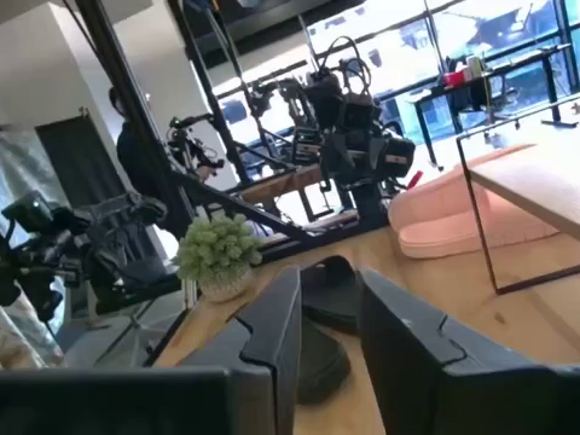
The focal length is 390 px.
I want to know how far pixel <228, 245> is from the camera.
~64.1 centimeters.
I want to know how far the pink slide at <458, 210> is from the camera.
~60.0 centimeters.
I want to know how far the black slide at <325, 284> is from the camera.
~53.6 centimeters.
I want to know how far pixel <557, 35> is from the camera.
~356.0 centimeters.
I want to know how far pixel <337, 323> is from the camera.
~46.1 centimeters.
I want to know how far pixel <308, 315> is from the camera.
~51.0 centimeters.
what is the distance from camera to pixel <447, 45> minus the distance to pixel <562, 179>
~346.6 centimeters.
